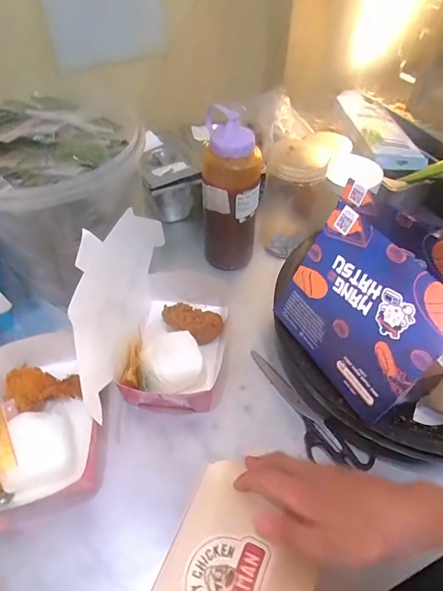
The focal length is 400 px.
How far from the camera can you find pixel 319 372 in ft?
1.501

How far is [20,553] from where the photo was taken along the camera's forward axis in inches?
15.59

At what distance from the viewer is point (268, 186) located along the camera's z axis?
2.140 feet

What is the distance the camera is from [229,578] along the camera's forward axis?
1.061ft

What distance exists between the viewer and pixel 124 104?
3.121 feet

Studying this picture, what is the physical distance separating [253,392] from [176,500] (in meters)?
0.159

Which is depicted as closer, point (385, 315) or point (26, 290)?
point (385, 315)

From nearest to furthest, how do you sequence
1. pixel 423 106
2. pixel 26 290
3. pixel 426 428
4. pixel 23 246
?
pixel 426 428 < pixel 23 246 < pixel 26 290 < pixel 423 106

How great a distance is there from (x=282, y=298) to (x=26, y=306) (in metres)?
0.391

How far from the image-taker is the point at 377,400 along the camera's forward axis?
40.3 centimetres

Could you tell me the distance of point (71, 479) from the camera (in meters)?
0.455

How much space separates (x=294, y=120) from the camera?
750 mm

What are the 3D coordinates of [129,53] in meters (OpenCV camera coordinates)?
(-0.202, -0.529, 0.868)

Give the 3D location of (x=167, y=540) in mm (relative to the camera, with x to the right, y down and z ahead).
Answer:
(-57, 259, 419)

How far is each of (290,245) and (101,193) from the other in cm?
36.1

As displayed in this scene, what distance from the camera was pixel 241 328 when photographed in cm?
58.4

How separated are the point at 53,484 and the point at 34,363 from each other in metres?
0.159

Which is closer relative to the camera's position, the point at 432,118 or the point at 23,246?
the point at 23,246

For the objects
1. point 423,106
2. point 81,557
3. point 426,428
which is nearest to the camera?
point 81,557

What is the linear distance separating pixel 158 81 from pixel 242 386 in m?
0.752

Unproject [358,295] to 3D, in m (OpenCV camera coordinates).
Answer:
(0.141, 0.000, 0.408)

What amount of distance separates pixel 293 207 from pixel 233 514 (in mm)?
491

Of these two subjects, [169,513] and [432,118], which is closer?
[169,513]
